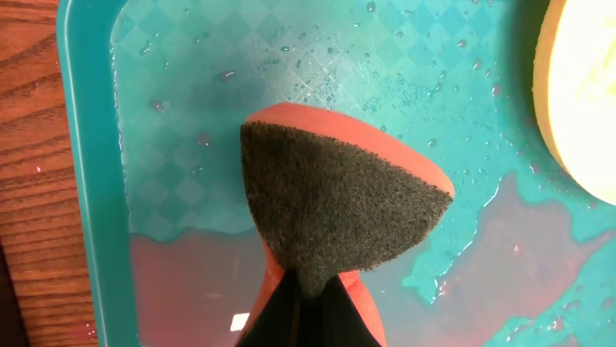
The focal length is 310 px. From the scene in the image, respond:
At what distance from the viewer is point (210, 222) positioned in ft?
0.551

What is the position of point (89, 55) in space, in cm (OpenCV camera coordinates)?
(-9.7, -5.3, 13.7)

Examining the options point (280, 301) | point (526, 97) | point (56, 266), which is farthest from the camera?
point (526, 97)

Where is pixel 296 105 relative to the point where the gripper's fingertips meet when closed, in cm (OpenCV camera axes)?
(-0.5, -6.9, 6.6)

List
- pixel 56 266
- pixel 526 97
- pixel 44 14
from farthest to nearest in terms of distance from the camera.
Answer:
pixel 526 97
pixel 56 266
pixel 44 14

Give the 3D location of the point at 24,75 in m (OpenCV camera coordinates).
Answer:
(-0.132, -0.046, 0.144)

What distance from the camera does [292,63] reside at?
16.0cm

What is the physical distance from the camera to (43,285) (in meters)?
0.162

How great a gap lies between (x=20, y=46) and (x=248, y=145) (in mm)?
140

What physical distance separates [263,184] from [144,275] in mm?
126

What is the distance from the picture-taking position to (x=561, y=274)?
21.4cm

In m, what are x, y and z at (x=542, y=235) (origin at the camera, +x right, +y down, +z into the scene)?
(0.155, 0.041, 0.205)

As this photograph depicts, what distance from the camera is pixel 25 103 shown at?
0.479ft

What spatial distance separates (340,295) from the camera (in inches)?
2.93

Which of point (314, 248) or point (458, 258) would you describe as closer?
point (314, 248)

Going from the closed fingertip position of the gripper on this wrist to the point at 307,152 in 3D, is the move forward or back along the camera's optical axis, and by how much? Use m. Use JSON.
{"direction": "back", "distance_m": 0.019}

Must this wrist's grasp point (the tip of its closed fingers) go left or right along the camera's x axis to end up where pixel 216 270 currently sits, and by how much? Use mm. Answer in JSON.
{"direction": "left", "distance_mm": 51}

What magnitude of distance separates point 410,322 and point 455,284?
0.038m

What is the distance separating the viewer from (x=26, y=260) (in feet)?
0.520

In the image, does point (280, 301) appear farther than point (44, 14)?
No

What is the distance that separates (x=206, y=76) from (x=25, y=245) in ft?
0.415

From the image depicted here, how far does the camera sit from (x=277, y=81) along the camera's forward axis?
16.0cm

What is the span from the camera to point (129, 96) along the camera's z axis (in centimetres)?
15.1

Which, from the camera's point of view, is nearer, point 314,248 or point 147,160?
point 314,248

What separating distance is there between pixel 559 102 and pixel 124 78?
227 mm

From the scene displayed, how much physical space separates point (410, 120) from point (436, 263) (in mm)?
92

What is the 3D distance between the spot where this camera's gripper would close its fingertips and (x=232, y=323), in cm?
11.0
